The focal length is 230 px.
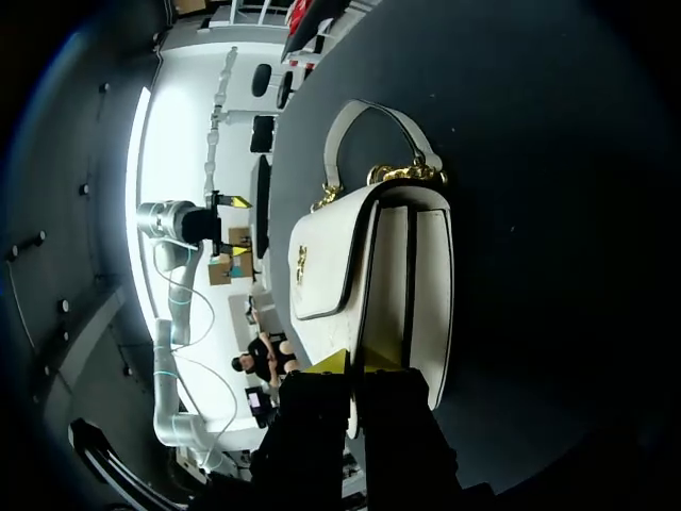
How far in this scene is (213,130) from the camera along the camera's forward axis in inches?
59.62

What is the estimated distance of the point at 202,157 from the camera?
85.27 inches

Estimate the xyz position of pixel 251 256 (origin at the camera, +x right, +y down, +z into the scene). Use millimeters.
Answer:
(-1243, -98, 2562)

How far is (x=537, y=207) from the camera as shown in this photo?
7.6 centimetres

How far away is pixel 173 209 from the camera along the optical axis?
0.38m

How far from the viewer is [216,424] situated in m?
3.23

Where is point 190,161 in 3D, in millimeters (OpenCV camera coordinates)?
(-2079, -1317, 2107)

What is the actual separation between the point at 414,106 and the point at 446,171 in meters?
0.07

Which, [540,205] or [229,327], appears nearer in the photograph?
[540,205]

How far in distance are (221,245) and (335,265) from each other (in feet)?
1.37

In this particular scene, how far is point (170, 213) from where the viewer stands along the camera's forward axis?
0.38 metres

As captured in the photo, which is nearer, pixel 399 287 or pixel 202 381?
pixel 399 287

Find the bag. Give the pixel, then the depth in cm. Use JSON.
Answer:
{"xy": [371, 289], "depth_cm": 11.3}

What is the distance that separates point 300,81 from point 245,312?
3713mm

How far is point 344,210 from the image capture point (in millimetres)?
119

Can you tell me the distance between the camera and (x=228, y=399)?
3.22 metres

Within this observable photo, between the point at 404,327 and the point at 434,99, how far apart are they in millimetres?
150

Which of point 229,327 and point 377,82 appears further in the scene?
point 229,327
